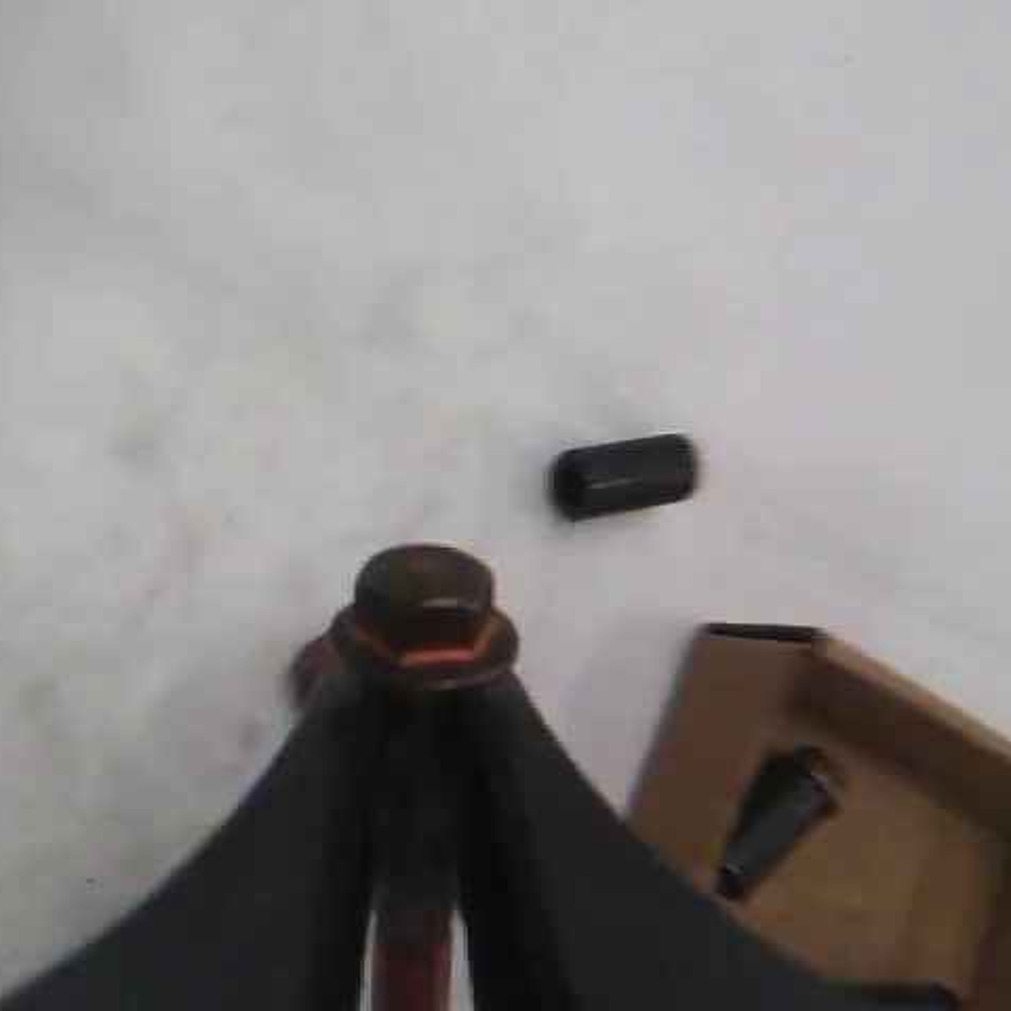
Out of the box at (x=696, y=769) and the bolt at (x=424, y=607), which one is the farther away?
The box
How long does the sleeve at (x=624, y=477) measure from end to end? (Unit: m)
0.037 metres
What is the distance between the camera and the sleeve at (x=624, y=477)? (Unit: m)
0.242 metres
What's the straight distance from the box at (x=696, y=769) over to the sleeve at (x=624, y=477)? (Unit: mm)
72 millimetres
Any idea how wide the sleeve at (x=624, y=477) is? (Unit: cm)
1.7 centimetres
